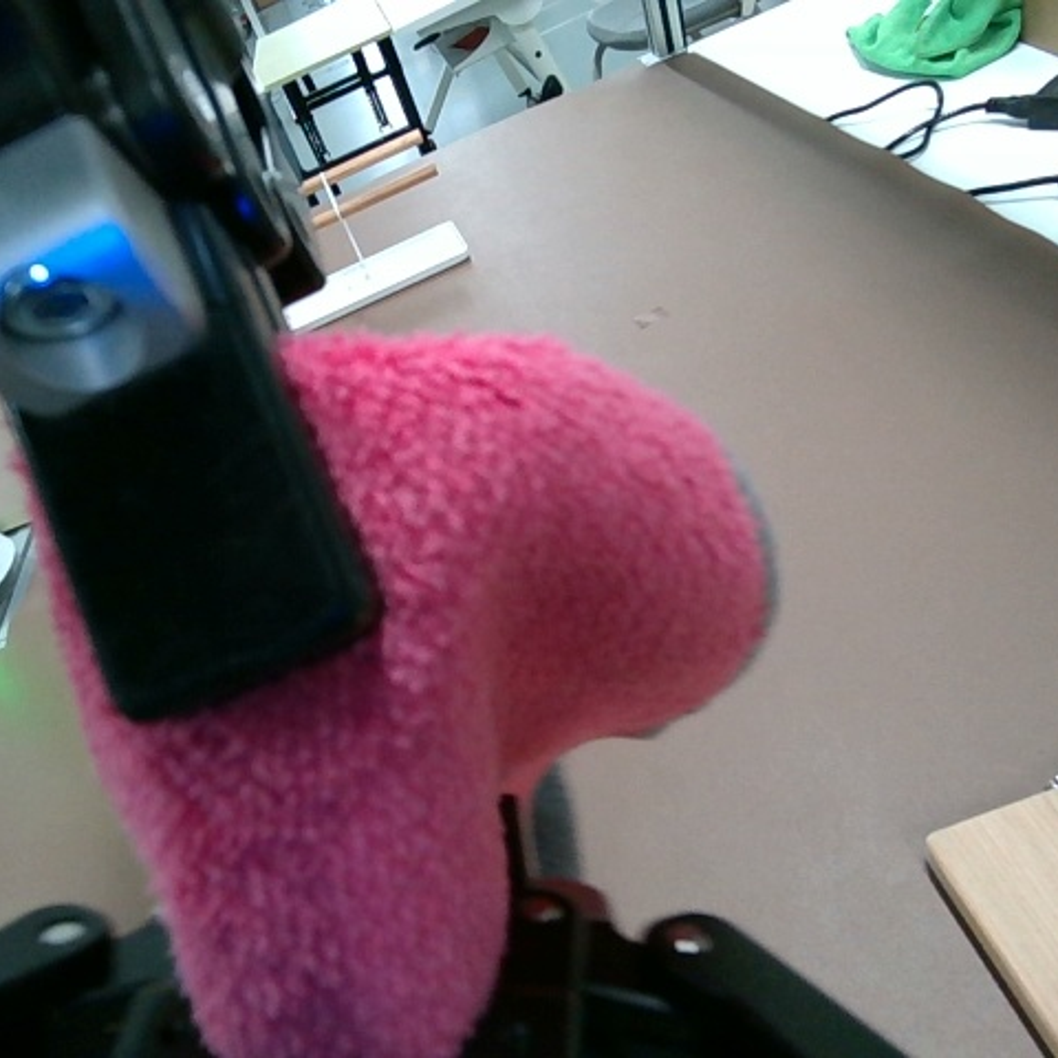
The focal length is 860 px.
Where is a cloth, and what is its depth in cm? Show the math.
Position in the image: (565, 538)
Endpoints: (161, 912), (572, 356)
Size in the image = sqrt((572 - 161)**2 + (912 - 356)**2) = 691 px
True size ~ 7.1 cm
Depth = focal length * true size / size in the image = 860 * 7.1 / 691 = 8.8 cm
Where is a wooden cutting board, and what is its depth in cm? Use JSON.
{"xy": [1050, 876], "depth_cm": 34.6}
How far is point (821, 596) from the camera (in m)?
0.491
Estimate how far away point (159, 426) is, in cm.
8.1
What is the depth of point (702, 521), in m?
0.098
